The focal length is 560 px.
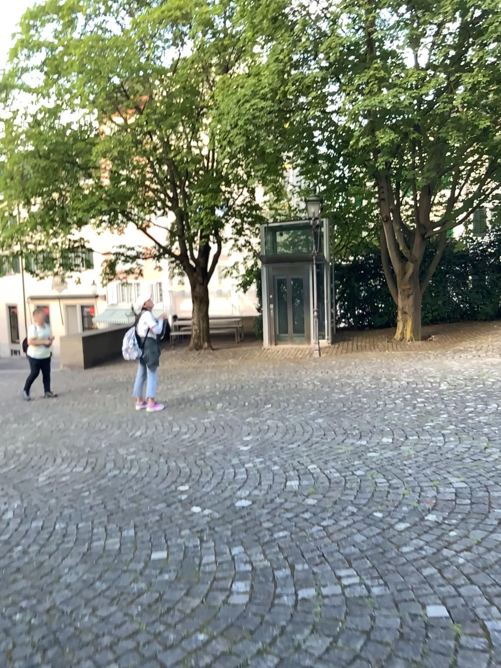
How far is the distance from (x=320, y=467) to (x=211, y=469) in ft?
2.88

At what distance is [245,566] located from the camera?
2762mm

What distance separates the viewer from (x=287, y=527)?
125 inches

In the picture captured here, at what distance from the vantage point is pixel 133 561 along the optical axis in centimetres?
296

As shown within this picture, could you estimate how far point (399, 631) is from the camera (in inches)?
83.7

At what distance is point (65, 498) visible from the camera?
13.5 ft

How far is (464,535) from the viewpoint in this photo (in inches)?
112

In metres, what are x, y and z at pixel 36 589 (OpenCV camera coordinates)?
(-1.05, 1.30, 2.76)

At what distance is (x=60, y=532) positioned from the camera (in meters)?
3.49

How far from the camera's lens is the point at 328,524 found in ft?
10.3

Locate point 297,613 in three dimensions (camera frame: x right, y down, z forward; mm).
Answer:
(199, 1189, 2318)

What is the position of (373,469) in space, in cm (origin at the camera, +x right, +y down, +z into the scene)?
(88, 102, 399)

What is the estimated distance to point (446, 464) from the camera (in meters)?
3.94

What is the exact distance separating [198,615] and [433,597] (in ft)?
3.24
